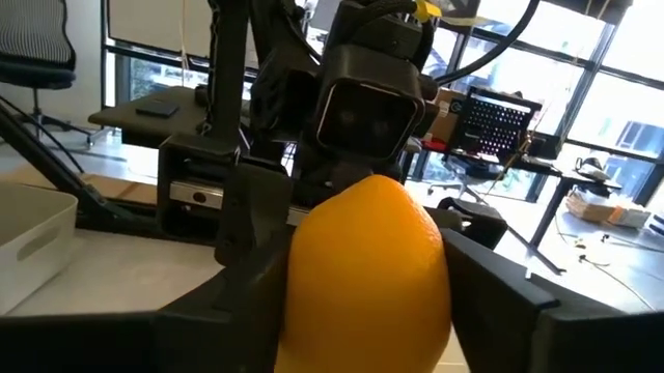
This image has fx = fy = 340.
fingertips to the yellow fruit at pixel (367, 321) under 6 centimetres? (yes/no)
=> yes
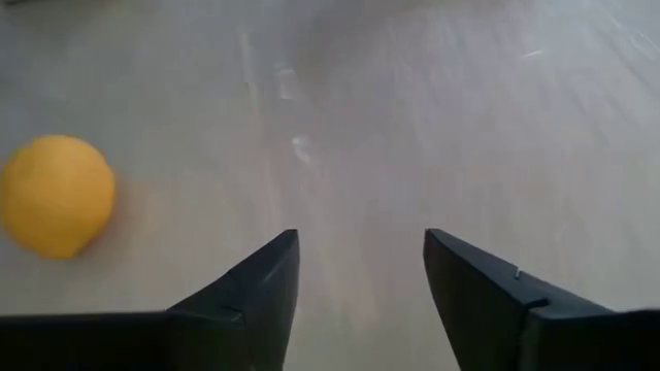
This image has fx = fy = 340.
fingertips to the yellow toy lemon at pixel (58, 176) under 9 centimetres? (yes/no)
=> no
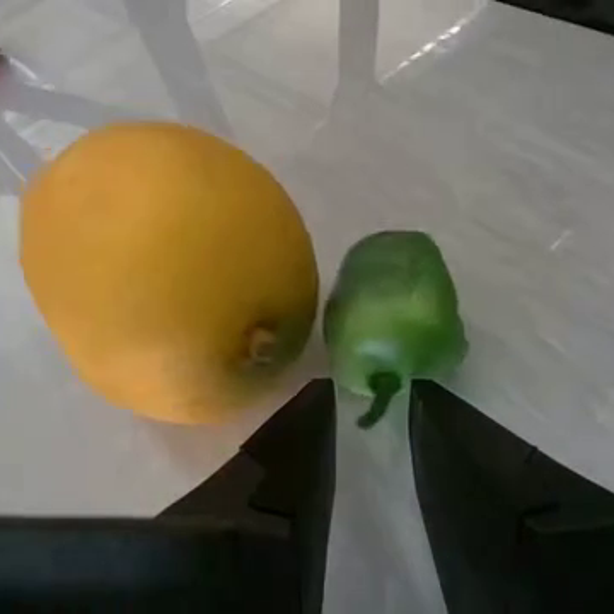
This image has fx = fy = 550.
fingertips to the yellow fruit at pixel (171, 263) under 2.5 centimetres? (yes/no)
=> no
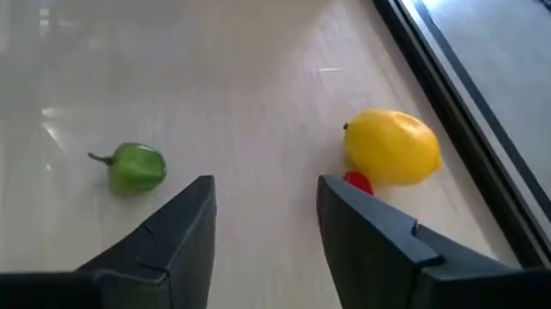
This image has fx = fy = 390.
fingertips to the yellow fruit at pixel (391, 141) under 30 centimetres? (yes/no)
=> yes
